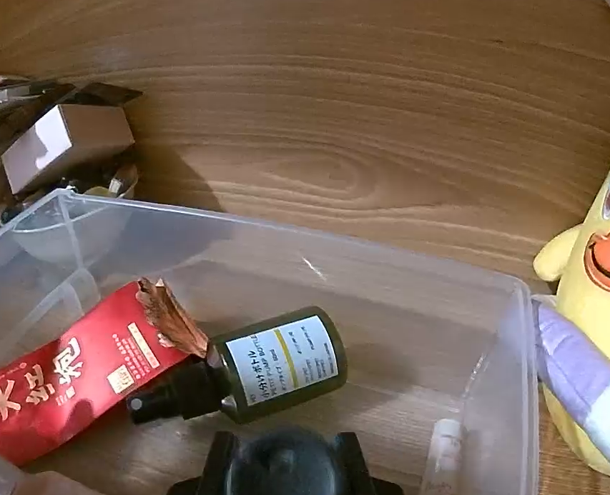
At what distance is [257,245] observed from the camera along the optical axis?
0.209 metres

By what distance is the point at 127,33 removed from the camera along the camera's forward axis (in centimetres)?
27.9

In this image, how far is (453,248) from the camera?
11.43 inches

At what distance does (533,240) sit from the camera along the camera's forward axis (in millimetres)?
268

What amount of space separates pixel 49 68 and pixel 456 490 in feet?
1.331

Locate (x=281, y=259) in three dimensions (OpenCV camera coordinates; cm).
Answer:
(-1.1, 0.6, 20.9)

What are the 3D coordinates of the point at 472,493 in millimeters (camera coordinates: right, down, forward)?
(65, 89, 139)

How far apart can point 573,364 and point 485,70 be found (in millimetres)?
172

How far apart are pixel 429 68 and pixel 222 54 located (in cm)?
13.1

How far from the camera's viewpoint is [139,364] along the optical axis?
188mm

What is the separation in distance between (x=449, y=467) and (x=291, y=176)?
0.693 ft

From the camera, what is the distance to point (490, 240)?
27.9 centimetres

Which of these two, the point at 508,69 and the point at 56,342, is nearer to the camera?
the point at 56,342

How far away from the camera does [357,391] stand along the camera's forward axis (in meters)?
0.212

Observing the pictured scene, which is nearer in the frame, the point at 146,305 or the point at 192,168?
the point at 146,305

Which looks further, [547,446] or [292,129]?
[292,129]

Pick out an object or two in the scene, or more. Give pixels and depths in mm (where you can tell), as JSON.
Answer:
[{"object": "red tea pouch", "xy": [51, 385], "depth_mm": 184}, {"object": "dark green spray bottle", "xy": [280, 364], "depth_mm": 177}, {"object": "small white tube", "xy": [445, 443], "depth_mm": 171}, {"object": "small round dark jar", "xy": [284, 486], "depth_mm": 84}, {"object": "clear plastic bin", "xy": [524, 422]}]

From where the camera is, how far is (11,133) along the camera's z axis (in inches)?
9.72
